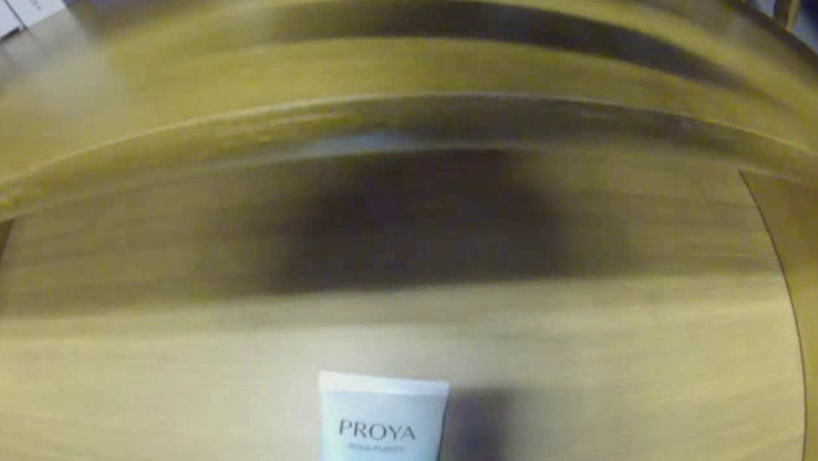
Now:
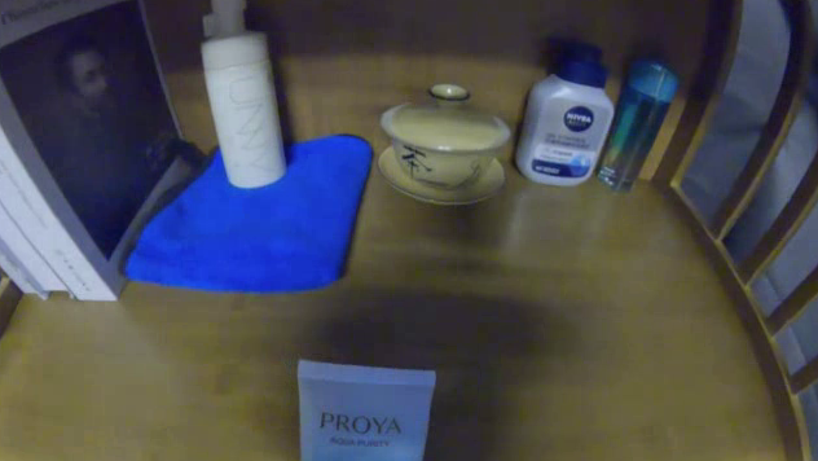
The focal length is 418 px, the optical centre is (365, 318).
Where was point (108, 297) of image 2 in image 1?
[58, 8]
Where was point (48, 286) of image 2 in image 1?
[0, 31]
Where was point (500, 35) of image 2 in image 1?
out of view
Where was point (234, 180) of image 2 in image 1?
out of view
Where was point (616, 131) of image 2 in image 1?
out of view
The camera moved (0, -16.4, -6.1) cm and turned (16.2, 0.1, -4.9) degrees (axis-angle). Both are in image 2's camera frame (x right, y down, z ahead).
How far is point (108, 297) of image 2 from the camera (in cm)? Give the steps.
In image 1: (58, 8)
Lens distortion: too large to triangulate
Depth by eye ≈ 22.5 cm
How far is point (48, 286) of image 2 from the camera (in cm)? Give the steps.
In image 1: (0, 31)
Lens distortion: too large to triangulate
Depth by eye ≈ 22.2 cm
